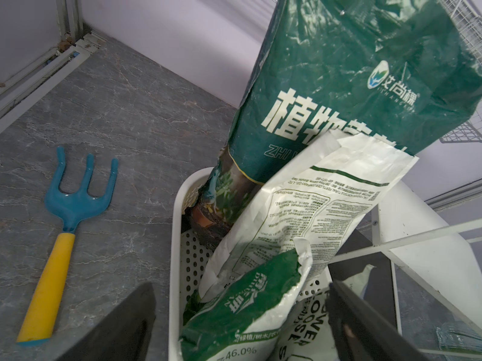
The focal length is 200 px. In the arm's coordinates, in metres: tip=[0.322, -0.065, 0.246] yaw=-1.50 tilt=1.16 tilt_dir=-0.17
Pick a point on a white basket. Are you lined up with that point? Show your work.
White basket: pixel (185, 247)
Going straight down, the gripper lands at: (166, 315)
Error right in the image ~ 0.029 m
Error up in the image ~ 0.090 m
Image right, in the arm's axes = (cos(yaw), sin(yaw)) = (cos(-1.50), sin(-1.50)) = (0.071, -0.997)
Image up, in the arm's axes = (-sin(yaw), cos(yaw)) = (0.997, 0.071)
Move = error right * image right + error up * image up = 0.029 * (0.071, -0.997) + 0.090 * (0.997, 0.071) = (0.092, -0.023) m
New position = tip + move = (0.322, -0.065) + (0.092, -0.023) = (0.414, -0.088) m
Length of the move = sqrt(0.092**2 + (-0.023)**2) = 0.095 m
Lined up (within 0.02 m)? 0.095 >= 0.02, so no
